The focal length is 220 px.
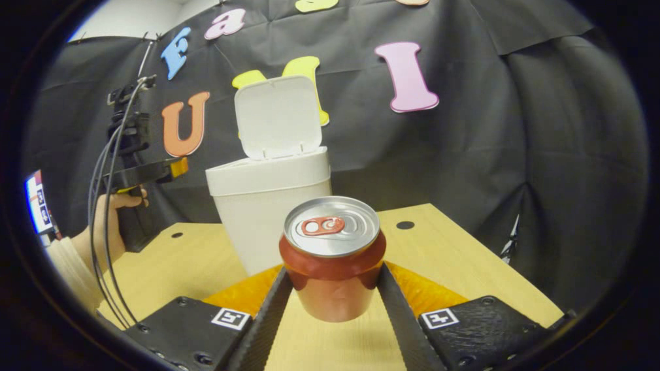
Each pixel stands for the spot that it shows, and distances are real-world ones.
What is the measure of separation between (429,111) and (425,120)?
0.127ft

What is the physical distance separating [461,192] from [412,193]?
7.59 inches

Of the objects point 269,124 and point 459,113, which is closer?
point 269,124

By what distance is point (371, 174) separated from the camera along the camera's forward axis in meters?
0.670

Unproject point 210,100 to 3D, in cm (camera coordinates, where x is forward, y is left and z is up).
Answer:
(68.5, 49.5, 38.5)

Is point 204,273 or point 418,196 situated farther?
point 418,196

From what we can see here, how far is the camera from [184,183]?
2.505ft

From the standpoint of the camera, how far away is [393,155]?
645mm

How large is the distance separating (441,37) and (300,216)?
839 mm

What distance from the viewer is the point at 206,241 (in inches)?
23.74

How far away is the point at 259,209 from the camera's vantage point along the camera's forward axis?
295 mm

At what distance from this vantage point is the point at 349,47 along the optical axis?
58.7 centimetres

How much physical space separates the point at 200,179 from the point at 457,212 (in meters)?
1.023

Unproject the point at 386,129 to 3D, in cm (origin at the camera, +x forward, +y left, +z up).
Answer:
(62.4, -17.9, 19.9)

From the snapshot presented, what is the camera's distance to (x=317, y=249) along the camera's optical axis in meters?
0.100

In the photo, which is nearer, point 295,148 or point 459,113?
point 295,148

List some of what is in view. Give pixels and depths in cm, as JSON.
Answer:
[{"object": "red pop can", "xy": [332, 265], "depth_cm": 10.1}, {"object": "light wooden table", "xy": [459, 258], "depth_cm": 35.7}, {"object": "white desktop bin", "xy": [256, 219], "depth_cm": 30.0}]

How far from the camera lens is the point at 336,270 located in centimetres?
10.1
